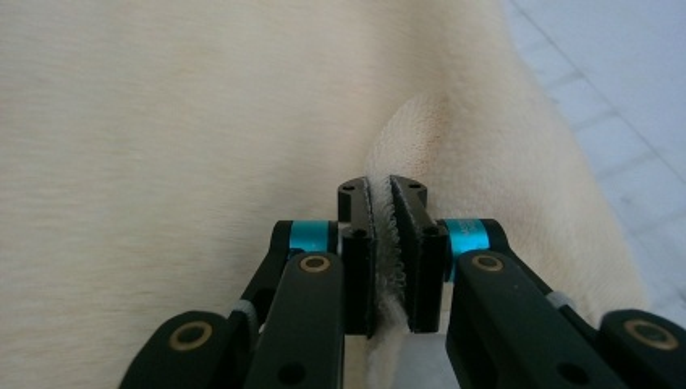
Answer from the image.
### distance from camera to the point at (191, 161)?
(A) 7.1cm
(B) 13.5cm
B

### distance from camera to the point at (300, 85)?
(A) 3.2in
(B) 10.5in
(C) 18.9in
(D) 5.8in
D

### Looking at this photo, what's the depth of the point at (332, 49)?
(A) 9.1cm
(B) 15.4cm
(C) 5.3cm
B

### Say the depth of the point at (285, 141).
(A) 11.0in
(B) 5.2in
B

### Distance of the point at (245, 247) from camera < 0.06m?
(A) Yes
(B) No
B

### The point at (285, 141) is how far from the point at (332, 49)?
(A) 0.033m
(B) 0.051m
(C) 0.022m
B

